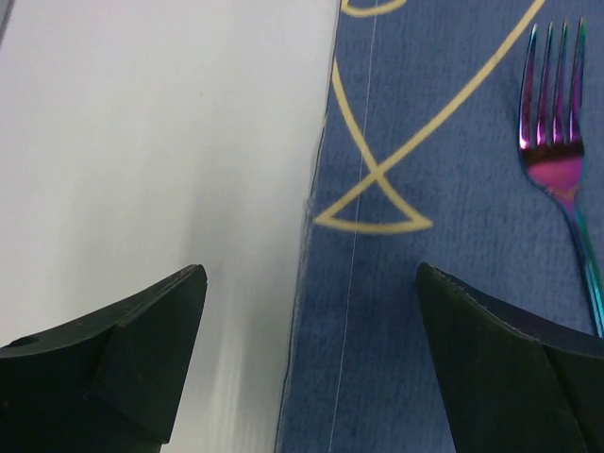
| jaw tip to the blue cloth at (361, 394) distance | 5.3 cm |
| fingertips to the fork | 11.8 cm |
